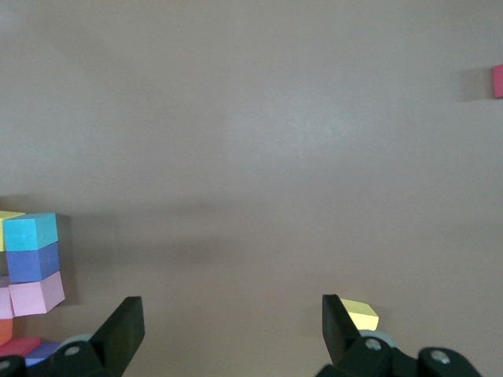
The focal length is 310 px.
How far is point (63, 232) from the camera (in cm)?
61.4
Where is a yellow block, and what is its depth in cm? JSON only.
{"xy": [365, 318], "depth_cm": 58.1}
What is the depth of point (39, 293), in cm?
56.5
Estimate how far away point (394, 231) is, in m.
0.617
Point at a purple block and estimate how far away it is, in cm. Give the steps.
Location: (34, 265)
Endpoints: (32, 251), (37, 280)
Apparent size = √((37 - 32)² + (280 - 251)²) = 29 px
Real size ≈ 5.7 cm
Depth = focal length × real size / apparent size = 310 × 5.7 / 29 = 60.9 cm
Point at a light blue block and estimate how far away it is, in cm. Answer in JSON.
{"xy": [30, 231], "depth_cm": 54.8}
